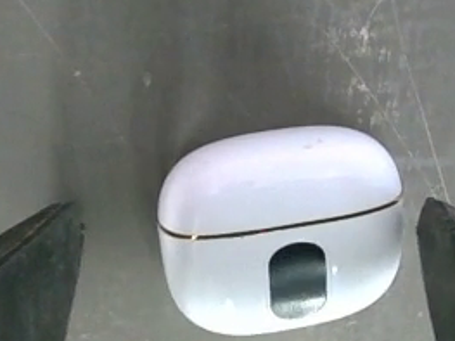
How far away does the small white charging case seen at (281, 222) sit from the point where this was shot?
roughly 13.7 cm
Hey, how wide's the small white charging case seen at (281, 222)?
roughly 5.2 cm
